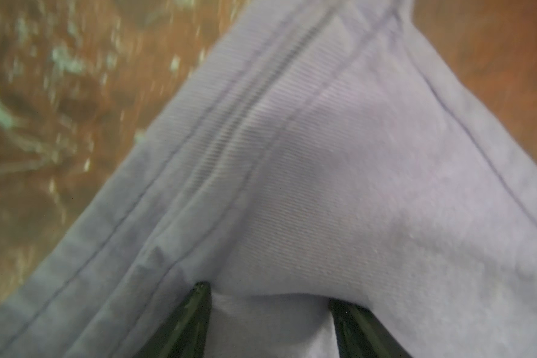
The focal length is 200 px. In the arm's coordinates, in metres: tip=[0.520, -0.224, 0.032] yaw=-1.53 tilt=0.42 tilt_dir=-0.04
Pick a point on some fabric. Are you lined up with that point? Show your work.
Fabric: pixel (322, 173)
Spot straight below the gripper: (269, 289)
Error right in the image ≈ 0.023 m
Error up in the image ≈ 0.051 m
Image right, in the arm's axes = (cos(yaw), sin(yaw)) = (cos(-1.53), sin(-1.53)) = (0.041, -0.999)
Image up, in the arm's axes = (-sin(yaw), cos(yaw)) = (0.999, 0.041)
Move = error right * image right + error up * image up = 0.023 * (0.041, -0.999) + 0.051 * (0.999, 0.041) = (0.052, -0.021) m
Target = tip + move = (0.520, -0.224) + (0.052, -0.021) = (0.572, -0.245) m
Length of the move = sqrt(0.052^2 + (-0.021)^2) = 0.056 m
Lined up (within 0.02 m)? 0.056 >= 0.02, so no
